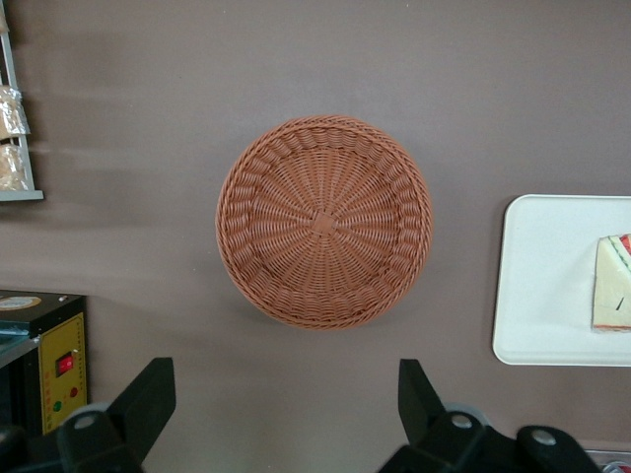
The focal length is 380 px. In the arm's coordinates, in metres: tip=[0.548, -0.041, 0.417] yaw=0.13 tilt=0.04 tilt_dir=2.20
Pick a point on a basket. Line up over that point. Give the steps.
Basket: pixel (325, 220)
Where the gripper would land: (314, 242)
Gap right in the picture ≈ 0.017 m
Gap up in the picture ≈ 0.033 m
Picture right, in the arm's axes = (cos(yaw), sin(yaw)) = (cos(0.13), sin(0.13)) = (0.992, 0.130)
Picture up, in the arm's axes = (-sin(yaw), cos(yaw)) = (-0.130, 0.992)
Move = gap right × picture right + gap up × picture up = 0.017 × (0.992, 0.130) + 0.033 × (-0.130, 0.992) = (0.013, 0.035) m
Goal = tip + move = (0.548, -0.041) + (0.013, 0.035) = (0.561, -0.006) m
Distance to move = √(0.013² + 0.035²) = 0.037 m
Lined up before moving (within 0.02 m)? 0.037 ≥ 0.02, so no
